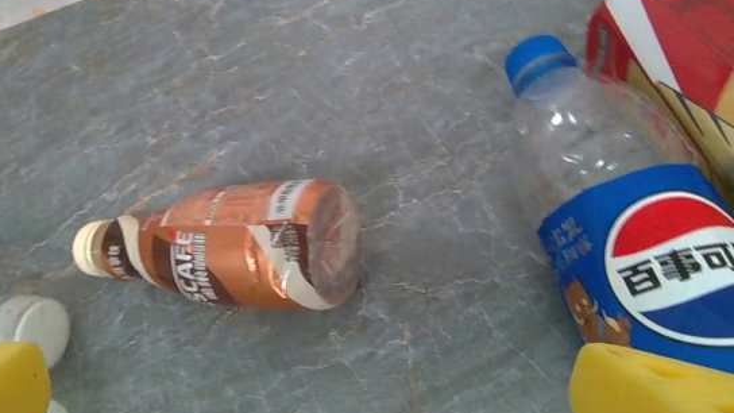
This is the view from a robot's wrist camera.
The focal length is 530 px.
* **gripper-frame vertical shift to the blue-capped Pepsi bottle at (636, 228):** 2.5 centimeters down.
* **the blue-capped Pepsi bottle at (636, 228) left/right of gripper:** Right.
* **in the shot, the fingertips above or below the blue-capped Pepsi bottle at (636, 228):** Below.
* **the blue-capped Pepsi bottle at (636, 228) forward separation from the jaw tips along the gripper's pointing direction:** 8.5 centimeters.
